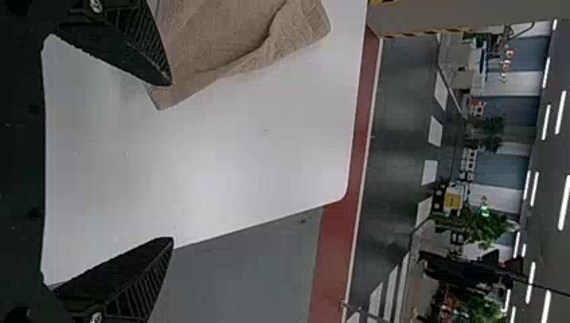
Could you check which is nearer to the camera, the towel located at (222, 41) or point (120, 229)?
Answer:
Point (120, 229)
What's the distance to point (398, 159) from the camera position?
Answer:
170.7 in
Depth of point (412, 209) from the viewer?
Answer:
223.1 in
